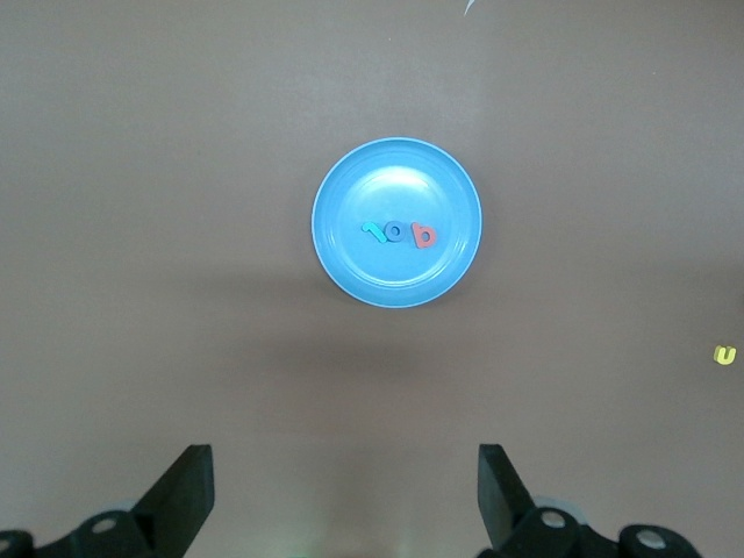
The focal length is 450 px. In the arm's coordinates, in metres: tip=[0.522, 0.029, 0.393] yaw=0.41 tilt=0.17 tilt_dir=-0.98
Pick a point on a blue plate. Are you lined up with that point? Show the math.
Blue plate: pixel (396, 209)
Spot straight below the gripper: (357, 254)
Gap right in the image ≈ 0.049 m
Gap up in the image ≈ 0.053 m
Image right, in the arm's axes = (cos(yaw), sin(yaw)) = (cos(0.41), sin(0.41)) = (0.917, 0.399)
Image up, in the arm's axes = (-sin(yaw), cos(yaw)) = (-0.399, 0.917)
Move = gap right * image right + gap up * image up = 0.049 * (0.917, 0.399) + 0.053 * (-0.399, 0.917) = (0.024, 0.068) m
New position = tip + move = (0.522, 0.029) + (0.024, 0.068) = (0.546, 0.097) m
Distance to move = sqrt(0.024^2 + 0.068^2) = 0.072 m
Lined up (within 0.02 m)? 0.072 >= 0.02, so no
